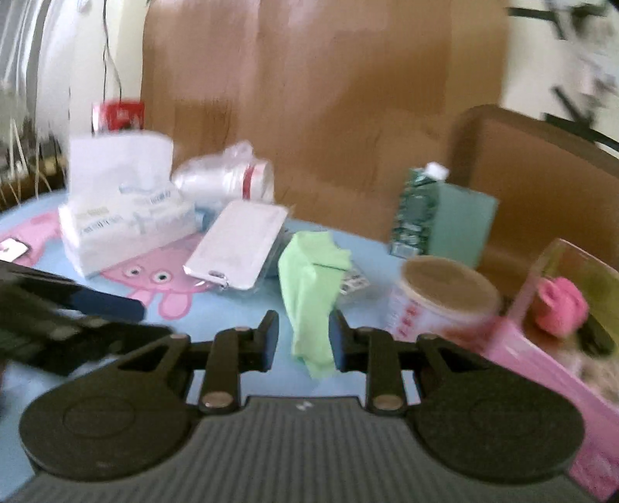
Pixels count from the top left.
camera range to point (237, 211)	0.290 metres
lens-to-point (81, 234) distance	0.216 metres
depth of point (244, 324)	0.214 metres
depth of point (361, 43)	0.342 metres
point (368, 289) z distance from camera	0.278 metres
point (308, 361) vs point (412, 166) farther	Point (412, 166)
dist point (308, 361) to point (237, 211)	0.174 metres
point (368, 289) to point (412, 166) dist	0.225 metres
